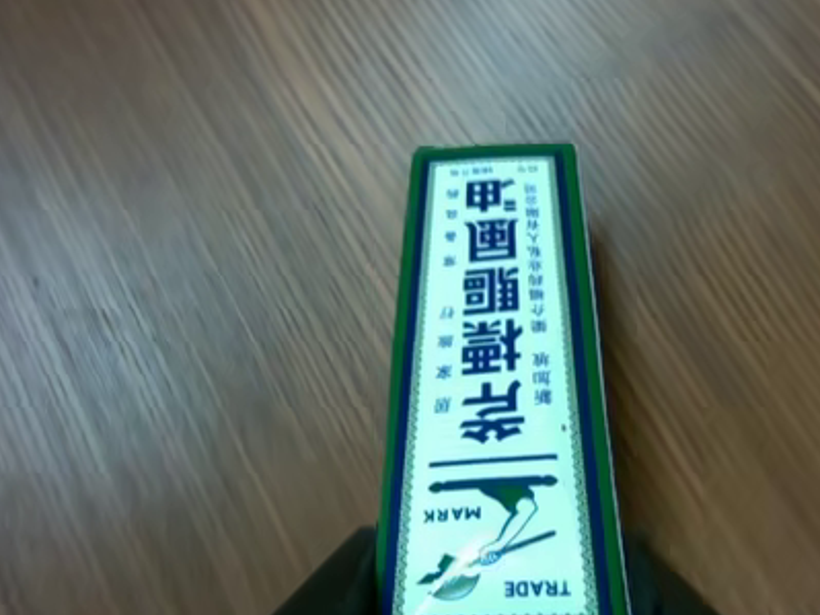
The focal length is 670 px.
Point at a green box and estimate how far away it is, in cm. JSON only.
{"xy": [502, 591], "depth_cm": 7.6}
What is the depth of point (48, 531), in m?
0.163
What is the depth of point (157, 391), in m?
0.162
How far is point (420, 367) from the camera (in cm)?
9.7
